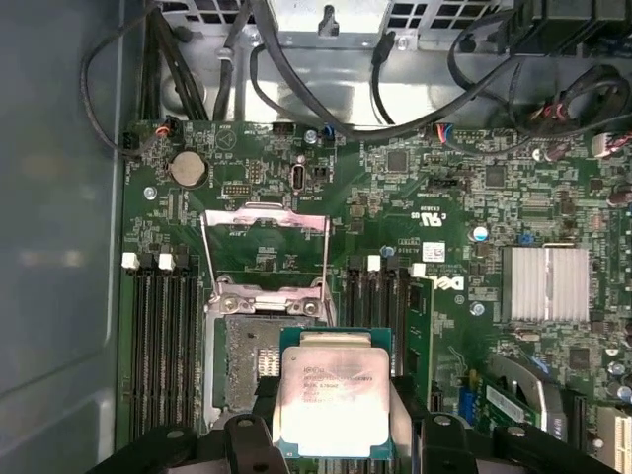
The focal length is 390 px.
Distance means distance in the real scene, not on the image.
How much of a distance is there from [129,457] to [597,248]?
257 millimetres

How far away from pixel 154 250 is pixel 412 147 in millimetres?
164

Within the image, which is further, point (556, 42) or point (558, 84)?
point (558, 84)

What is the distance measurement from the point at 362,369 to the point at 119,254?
0.159 m

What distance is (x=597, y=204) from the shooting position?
0.230 metres

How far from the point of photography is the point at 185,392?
22.6 centimetres

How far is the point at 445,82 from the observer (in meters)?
0.247

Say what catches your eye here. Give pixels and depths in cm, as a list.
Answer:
- circuit board (455, 197): 23.1 cm
- socket (244, 358): 22.6 cm
- chip (331, 390): 15.5 cm

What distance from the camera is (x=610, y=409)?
22.2cm

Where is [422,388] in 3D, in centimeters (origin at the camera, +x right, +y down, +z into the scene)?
(5.6, 7.6, 20.1)

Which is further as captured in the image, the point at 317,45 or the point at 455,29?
the point at 455,29

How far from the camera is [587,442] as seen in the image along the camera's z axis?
0.733ft

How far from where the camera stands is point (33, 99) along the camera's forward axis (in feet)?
0.524

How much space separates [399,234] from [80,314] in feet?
0.582

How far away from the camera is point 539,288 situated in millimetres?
216

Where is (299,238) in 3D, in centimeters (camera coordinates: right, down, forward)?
(-0.8, -0.2, 23.1)

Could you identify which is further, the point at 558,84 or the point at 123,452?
the point at 558,84

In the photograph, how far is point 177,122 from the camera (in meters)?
0.221
